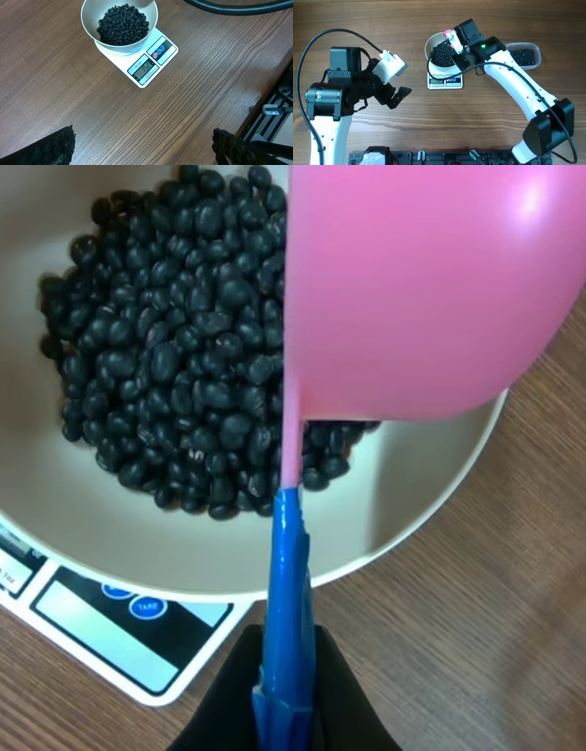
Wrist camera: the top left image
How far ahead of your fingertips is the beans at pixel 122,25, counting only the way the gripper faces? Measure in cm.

Close to 31.1 cm.

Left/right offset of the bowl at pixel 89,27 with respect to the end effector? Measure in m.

0.132 m to the left, more or less.

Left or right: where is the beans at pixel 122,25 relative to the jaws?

Should be left.

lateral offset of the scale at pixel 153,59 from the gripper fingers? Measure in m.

For the scale at pixel 153,59: 0.017 m to the right.

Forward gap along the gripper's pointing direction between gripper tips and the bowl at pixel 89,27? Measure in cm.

28.8 cm in the pointing direction.

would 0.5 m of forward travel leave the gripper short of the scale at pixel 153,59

no

